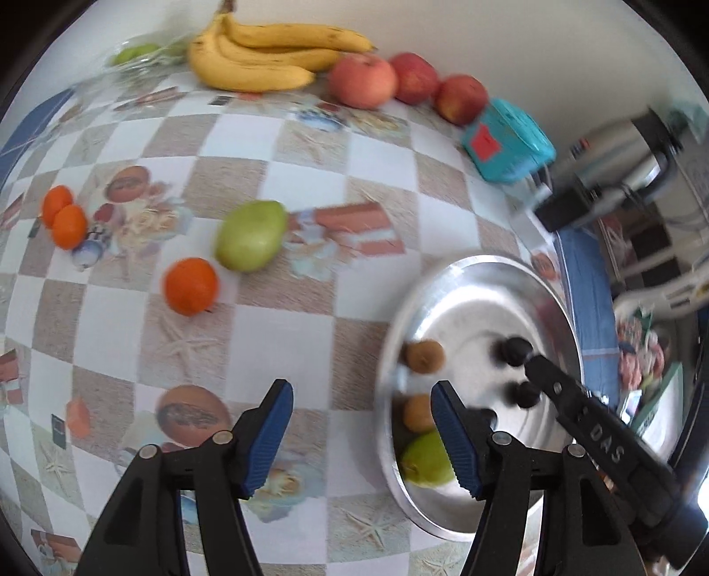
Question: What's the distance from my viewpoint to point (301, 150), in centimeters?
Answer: 20.0 centimeters.

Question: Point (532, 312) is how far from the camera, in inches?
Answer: Somewhere near 8.8 inches.

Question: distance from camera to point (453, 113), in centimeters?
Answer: Somewhere near 26.6 centimeters.

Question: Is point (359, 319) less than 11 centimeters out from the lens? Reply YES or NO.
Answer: NO

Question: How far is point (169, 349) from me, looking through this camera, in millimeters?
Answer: Its depth is about 140 millimeters.

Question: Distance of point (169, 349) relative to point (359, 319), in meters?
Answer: ~0.128 meters

